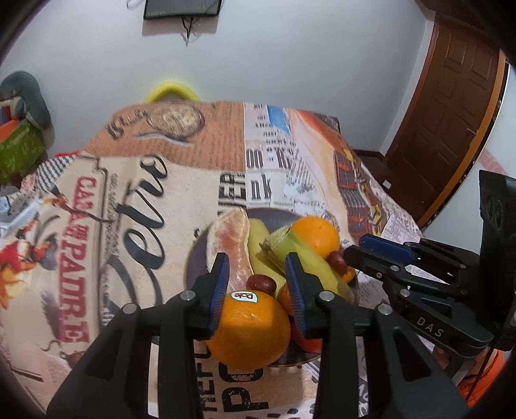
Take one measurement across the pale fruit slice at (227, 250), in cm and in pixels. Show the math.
Real span ≈ 4.2 cm
Endpoints: (206, 252), (247, 249)
Span in the image = √((247 - 206)² + (252 - 249)²) = 41 px
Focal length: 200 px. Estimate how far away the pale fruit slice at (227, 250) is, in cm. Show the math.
Distance from the camera = focal length × real span / span in the image = 200 × 4.2 / 41 = 20.5 cm
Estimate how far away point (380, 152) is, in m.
1.908
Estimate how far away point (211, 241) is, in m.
0.197
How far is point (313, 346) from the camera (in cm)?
13.4
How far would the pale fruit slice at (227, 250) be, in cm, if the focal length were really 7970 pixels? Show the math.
Distance from the camera = focal length × real span / span in the image = 7970 × 4.2 / 41 = 816.4 cm
